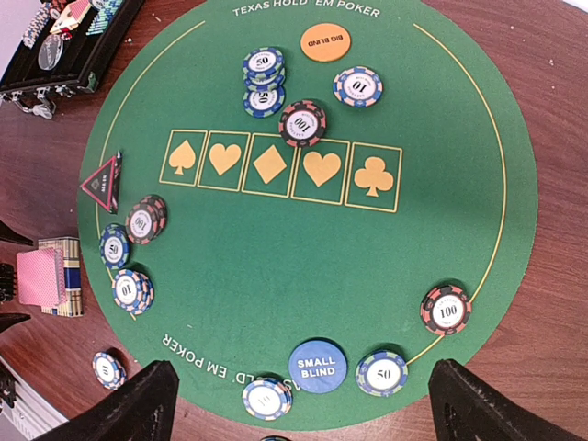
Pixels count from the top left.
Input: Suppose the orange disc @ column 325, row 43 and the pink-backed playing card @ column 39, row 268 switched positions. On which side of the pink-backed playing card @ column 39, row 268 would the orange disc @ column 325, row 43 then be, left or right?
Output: Left
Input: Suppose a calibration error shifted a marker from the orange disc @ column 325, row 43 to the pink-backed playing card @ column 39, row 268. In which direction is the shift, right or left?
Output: Left
